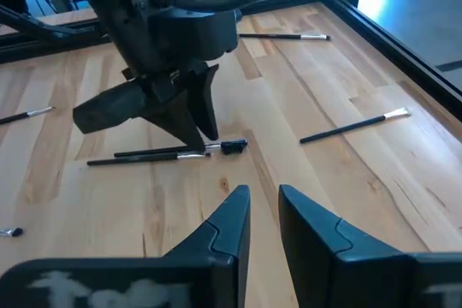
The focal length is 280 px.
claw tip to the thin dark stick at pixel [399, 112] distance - 28.8cm
